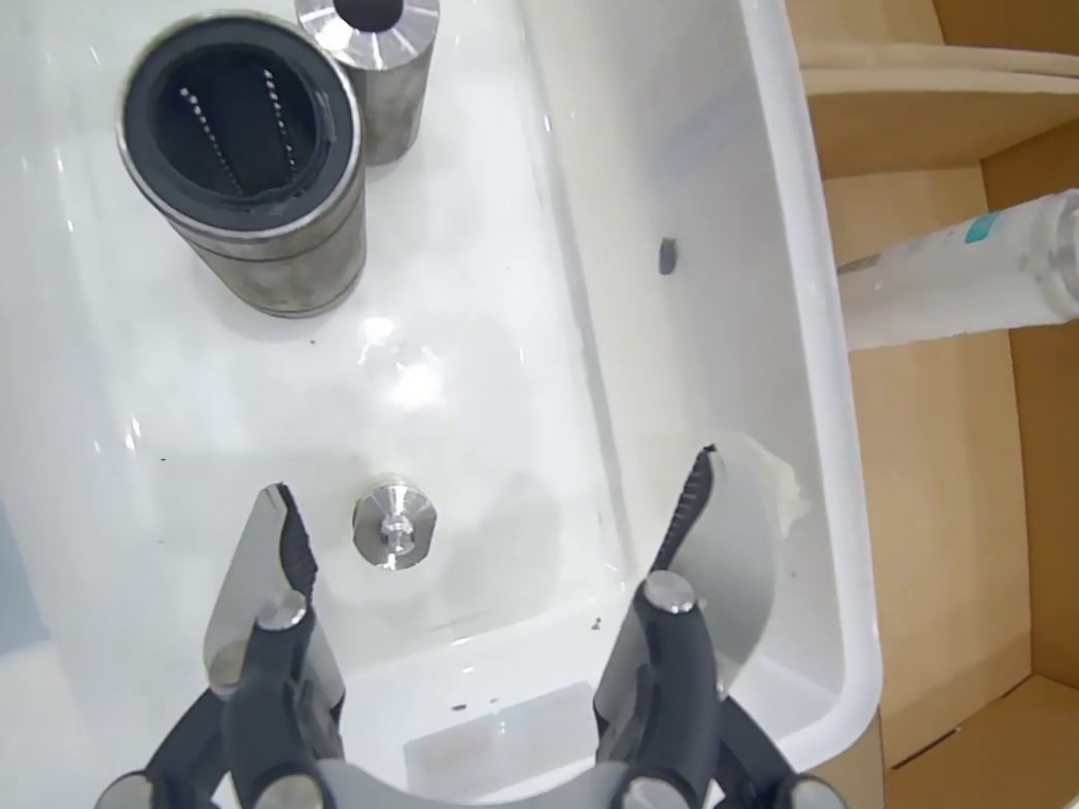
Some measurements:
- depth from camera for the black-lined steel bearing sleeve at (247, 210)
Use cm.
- ~10.5 centimeters.
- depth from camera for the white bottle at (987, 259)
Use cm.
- ~14.2 centimeters.
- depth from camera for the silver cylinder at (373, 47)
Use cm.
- ~12.5 centimeters.
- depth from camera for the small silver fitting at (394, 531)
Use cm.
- ~18.1 centimeters.
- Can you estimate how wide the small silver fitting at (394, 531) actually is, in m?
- ~0.029 meters.
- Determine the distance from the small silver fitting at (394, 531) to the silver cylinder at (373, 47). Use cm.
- ~14.4 centimeters.
